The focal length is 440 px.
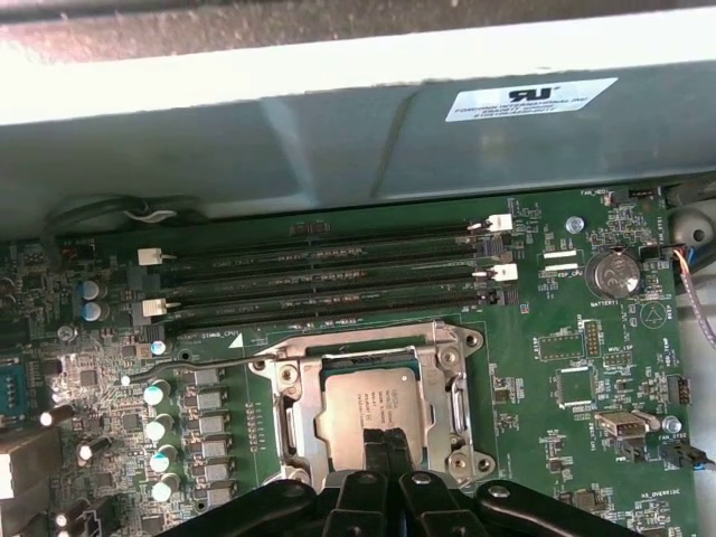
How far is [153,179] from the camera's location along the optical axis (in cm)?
13.9

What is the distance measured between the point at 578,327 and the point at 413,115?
0.148 meters

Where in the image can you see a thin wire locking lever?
[213, 365]

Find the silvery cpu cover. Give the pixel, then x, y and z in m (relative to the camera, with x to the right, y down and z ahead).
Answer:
[313, 434], at (-0.019, 0.068, 0.186)

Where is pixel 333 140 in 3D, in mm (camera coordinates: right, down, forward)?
(-6, -32, 105)

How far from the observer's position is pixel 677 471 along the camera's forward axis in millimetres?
199

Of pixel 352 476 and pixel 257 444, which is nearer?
pixel 352 476

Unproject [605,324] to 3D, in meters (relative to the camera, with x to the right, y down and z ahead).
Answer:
(0.112, 0.023, 0.199)

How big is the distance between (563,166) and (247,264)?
0.431 feet

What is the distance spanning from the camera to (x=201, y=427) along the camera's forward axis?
185mm

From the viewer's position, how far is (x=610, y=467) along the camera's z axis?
0.198 metres

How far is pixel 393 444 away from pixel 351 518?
0.176ft

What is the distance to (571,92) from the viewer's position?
0.287ft

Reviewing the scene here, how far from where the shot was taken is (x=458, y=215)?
195mm

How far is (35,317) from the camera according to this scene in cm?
19.1

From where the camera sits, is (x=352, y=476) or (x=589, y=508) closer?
(x=352, y=476)

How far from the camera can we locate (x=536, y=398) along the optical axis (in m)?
0.197

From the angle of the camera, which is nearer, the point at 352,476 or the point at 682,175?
the point at 352,476

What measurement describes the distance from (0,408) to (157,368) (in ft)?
0.213
